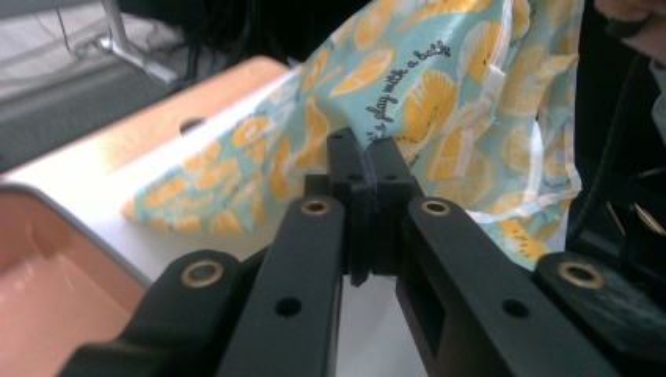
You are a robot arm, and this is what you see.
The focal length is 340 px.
depth of pixel <46, 310>
Depth: 27.8 cm.
what is distance of pixel <74, 91> to the camera
142.3 cm, roughly.
In this photo, does pixel <118, 220> lie less than 50 cm from the point the shot was taken from? True or false?
True.
What's the range from the camera to pixel <135, 162>?
Close to 41.4 cm.
I want to know how far pixel <102, 204> is from the camera.
Roughly 35.9 cm from the viewpoint.
